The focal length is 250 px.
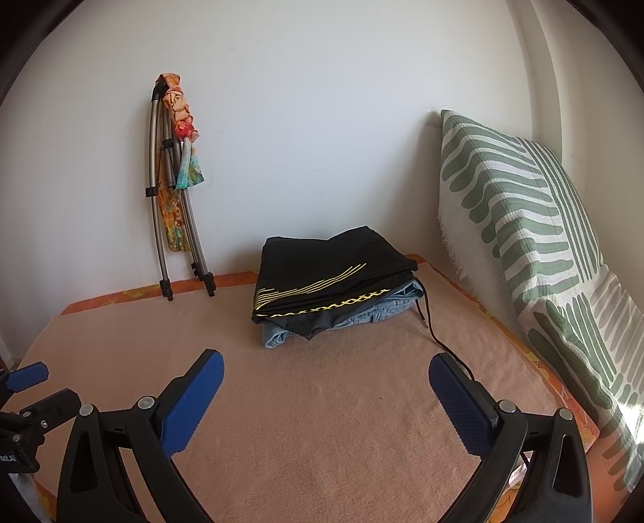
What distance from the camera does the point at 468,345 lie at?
0.34m

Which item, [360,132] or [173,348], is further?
[360,132]

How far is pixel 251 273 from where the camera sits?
1.978ft

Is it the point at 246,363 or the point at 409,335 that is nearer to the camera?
the point at 246,363

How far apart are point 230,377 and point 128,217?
51.2cm

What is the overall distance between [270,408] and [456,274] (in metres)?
0.53

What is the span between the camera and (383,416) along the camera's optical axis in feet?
0.82

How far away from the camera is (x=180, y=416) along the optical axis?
65mm

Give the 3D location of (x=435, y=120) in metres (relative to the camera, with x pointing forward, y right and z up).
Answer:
(0.523, 0.301, 0.427)

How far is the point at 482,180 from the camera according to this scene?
430 mm

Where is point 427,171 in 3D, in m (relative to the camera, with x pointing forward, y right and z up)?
(0.587, 0.280, 0.289)

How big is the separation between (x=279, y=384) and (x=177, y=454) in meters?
0.17

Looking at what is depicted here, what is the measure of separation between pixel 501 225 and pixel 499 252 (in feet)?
0.19

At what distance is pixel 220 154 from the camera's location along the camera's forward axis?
478 millimetres

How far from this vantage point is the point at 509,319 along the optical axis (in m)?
0.38

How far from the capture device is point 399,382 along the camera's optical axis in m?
0.29

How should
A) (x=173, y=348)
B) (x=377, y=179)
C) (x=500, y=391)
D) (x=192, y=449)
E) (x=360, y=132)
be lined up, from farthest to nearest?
(x=377, y=179) → (x=360, y=132) → (x=173, y=348) → (x=500, y=391) → (x=192, y=449)

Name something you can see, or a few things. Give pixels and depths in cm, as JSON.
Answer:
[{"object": "green-striped pillow", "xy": [523, 225], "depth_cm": 36.7}]
